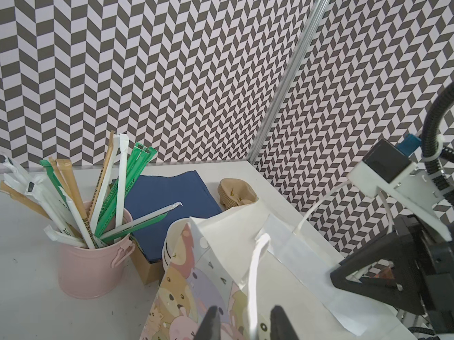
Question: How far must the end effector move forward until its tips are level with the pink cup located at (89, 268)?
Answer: About 0.178m along the axis.

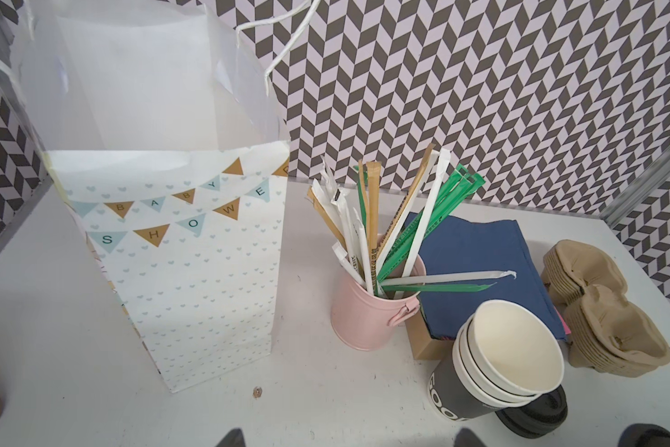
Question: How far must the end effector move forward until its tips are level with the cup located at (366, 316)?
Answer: About 0.223m along the axis.

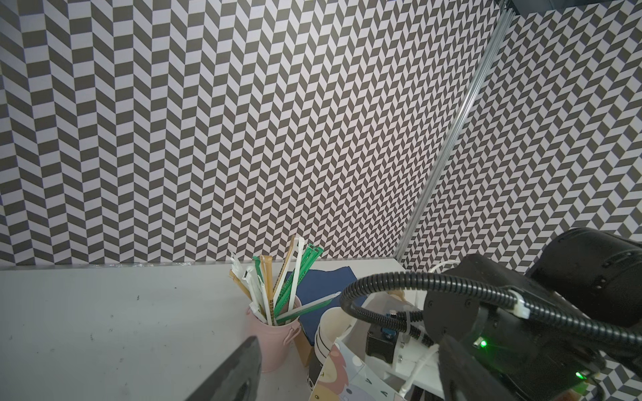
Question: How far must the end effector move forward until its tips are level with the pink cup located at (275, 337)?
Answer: About 0.201m along the axis.

